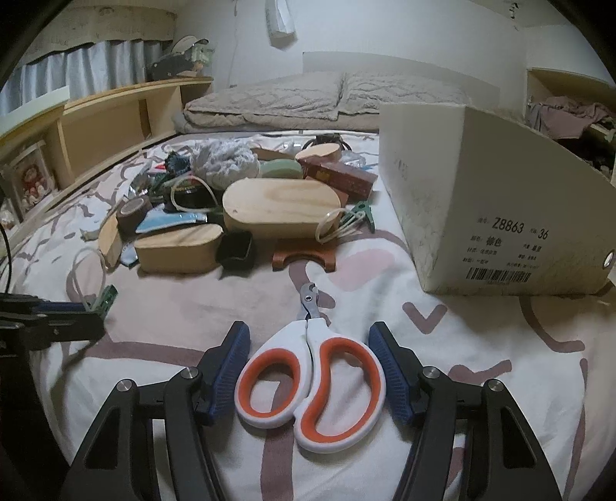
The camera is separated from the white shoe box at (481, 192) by 0.088 m.
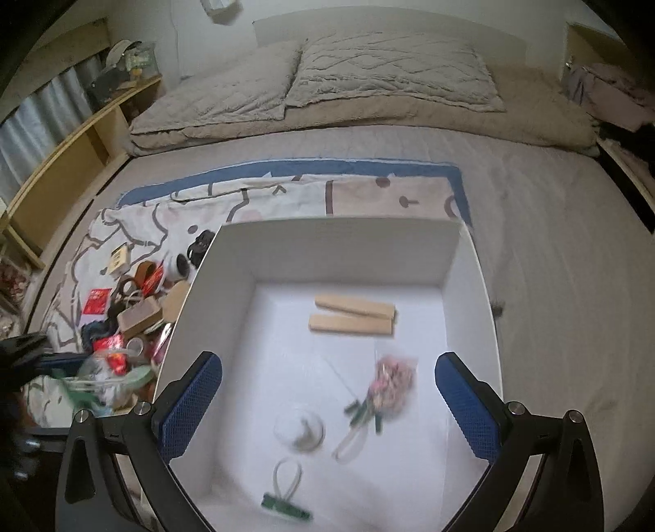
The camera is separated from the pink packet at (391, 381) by 0.241 m.
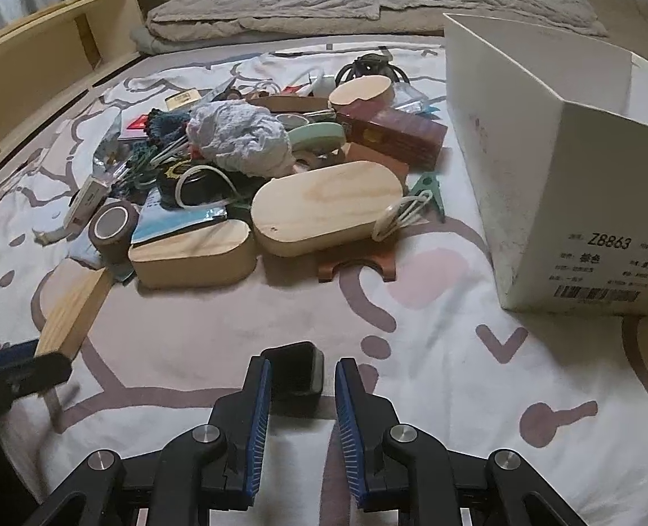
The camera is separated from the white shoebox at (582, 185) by 0.107 m.
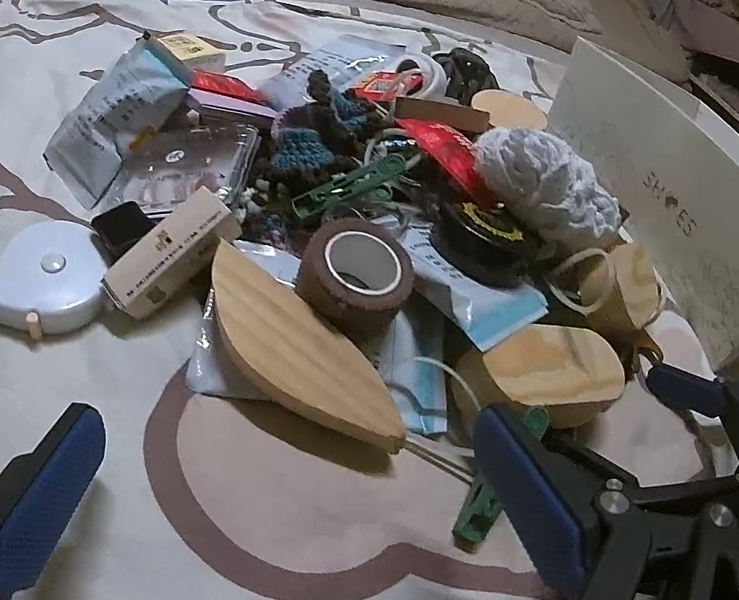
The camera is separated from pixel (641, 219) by 0.287 m.
